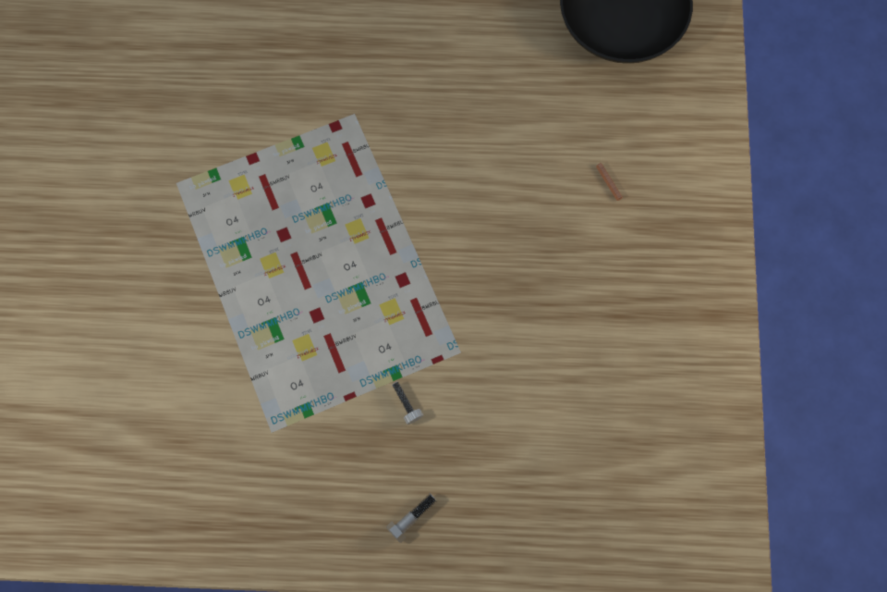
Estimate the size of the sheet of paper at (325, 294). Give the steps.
Real span ≈ 29.5 cm
Edges: (264, 149), (366, 392)
Apparent span = √((366 - 264)² + (392 - 149)²) = 264 px
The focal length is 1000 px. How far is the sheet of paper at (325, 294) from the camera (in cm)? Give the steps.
Depth = focal length · real span / apparent span = 1000 · 29.5 / 264 = 111.7 cm
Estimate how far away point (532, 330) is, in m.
1.046
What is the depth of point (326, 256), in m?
1.070
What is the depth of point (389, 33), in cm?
114.5
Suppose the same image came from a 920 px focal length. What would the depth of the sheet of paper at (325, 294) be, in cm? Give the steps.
Depth = focal length · real span / apparent span = 920 · 29.5 / 264 = 102.8 cm
